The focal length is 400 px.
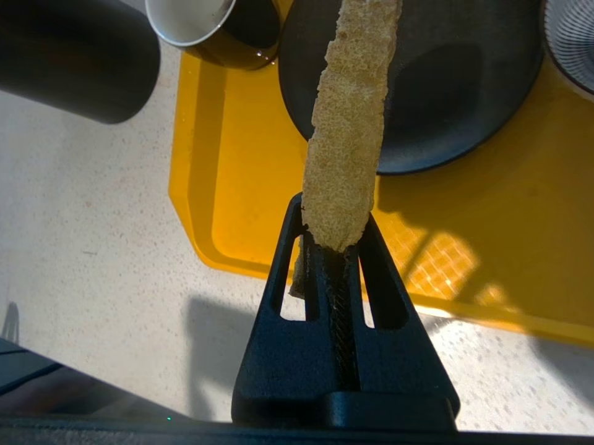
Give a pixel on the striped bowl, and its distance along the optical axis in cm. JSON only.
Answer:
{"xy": [589, 59], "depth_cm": 25.2}

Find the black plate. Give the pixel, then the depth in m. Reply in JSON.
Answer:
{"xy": [450, 74], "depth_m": 0.307}

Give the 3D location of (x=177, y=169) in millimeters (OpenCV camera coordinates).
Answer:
(-115, -51, 384)

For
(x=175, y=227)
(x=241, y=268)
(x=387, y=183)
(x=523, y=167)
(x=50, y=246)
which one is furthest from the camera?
(x=50, y=246)

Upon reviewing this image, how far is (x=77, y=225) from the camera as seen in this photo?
18.77 inches

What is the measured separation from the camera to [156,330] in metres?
0.43

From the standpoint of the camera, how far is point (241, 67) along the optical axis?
0.36 meters

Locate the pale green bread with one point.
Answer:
(349,111)

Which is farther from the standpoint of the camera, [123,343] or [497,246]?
[123,343]

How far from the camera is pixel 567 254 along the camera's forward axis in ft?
0.94

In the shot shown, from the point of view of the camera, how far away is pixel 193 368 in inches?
16.37

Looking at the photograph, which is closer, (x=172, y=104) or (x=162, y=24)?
(x=162, y=24)

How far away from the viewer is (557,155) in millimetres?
288

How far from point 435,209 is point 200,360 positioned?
277 mm

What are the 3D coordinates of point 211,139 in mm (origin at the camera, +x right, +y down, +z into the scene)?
(-84, -81, 391)

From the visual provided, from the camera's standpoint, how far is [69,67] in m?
0.35

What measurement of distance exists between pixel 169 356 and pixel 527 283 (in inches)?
13.74

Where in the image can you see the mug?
(211, 25)

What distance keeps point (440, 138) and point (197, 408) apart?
1.159 ft

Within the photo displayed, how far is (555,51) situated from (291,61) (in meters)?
0.20

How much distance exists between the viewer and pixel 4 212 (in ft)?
1.74
